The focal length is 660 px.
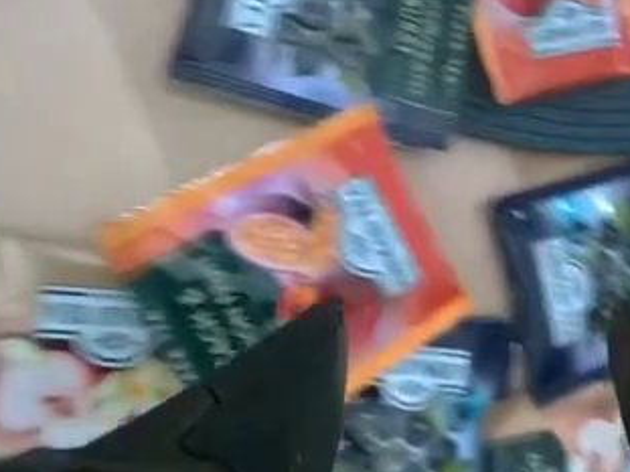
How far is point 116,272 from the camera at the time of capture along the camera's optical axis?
16.1 centimetres

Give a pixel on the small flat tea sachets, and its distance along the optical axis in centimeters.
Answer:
(367, 300), 17.2 centimeters

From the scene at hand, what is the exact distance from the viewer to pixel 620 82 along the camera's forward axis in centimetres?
20.1

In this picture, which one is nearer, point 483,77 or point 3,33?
point 3,33

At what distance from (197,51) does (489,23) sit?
8.4cm

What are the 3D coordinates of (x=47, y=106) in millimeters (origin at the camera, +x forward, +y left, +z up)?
(165, 61, 30)

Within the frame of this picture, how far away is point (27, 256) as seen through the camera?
160 millimetres

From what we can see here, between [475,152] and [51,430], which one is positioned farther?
[475,152]

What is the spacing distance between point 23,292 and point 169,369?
0.118 ft

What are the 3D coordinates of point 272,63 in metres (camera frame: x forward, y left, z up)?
(0.172, 0.010, 0.044)

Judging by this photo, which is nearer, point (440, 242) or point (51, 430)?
point (51, 430)

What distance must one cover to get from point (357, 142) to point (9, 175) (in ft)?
0.270

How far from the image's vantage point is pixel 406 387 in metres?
0.177

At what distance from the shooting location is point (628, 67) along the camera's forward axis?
19.9 centimetres

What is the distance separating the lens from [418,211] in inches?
7.04

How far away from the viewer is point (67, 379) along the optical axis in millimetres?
159

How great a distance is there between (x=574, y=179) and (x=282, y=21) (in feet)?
0.330

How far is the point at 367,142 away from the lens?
0.581ft
